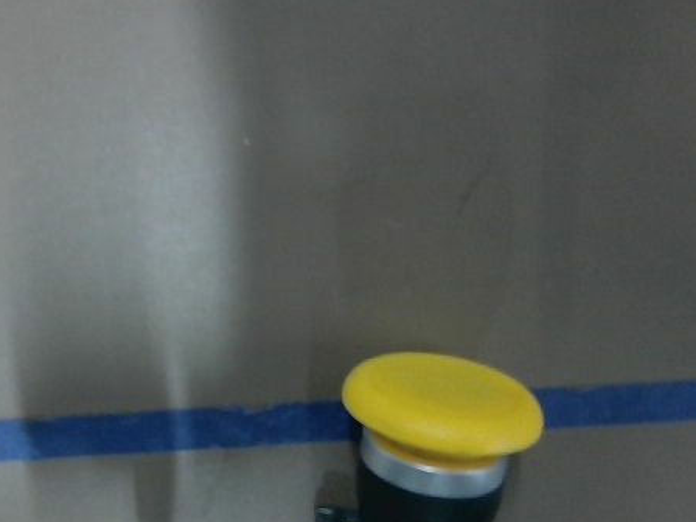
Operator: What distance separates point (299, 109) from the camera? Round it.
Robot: Approximately 0.15 m.
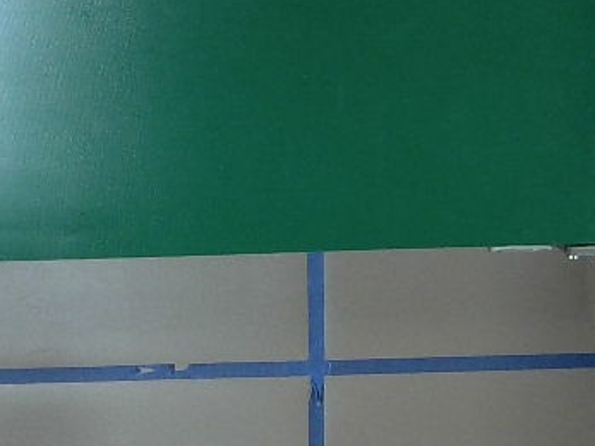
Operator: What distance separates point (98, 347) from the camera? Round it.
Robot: Approximately 0.50 m.
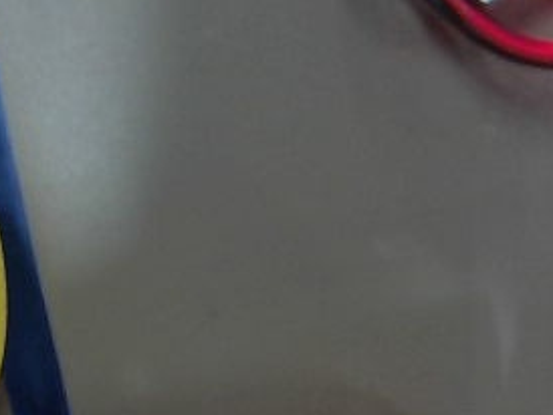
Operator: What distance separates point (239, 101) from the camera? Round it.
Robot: Approximately 0.15 m.
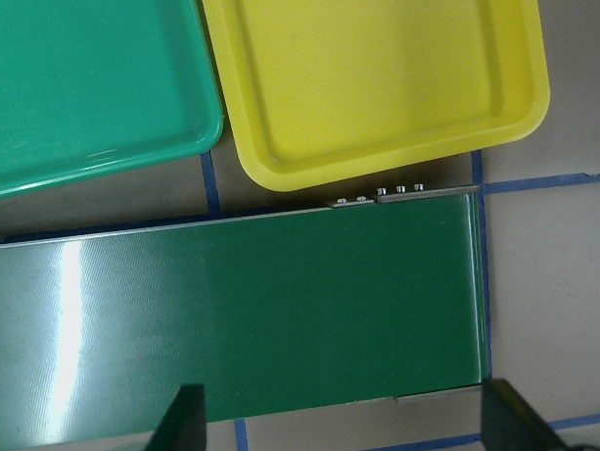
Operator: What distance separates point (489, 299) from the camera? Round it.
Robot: Approximately 0.42 m.
